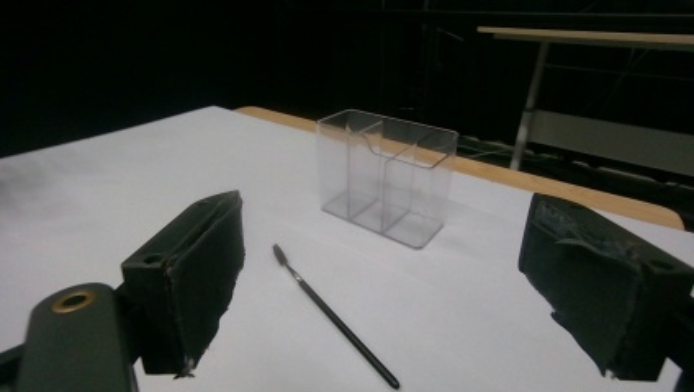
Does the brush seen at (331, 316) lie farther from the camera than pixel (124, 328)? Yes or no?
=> Yes
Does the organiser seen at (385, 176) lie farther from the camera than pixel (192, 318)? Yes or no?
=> Yes
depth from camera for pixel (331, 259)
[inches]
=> 12.9in
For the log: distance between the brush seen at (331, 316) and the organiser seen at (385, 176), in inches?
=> 5.1in
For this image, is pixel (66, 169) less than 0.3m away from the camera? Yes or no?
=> No
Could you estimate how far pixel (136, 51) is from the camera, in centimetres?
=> 93.1cm
